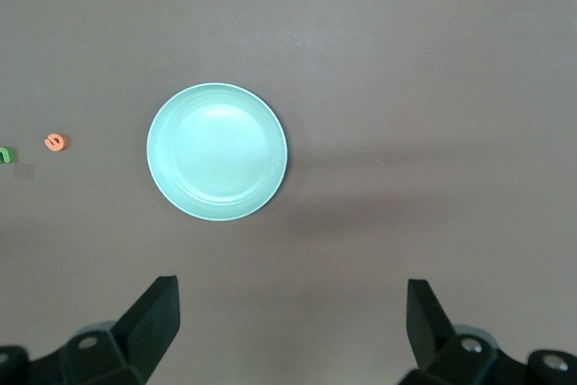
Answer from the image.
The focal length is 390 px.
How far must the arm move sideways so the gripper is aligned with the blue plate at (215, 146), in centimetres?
Left 14.1 cm

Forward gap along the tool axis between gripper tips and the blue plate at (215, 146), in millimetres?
411 mm

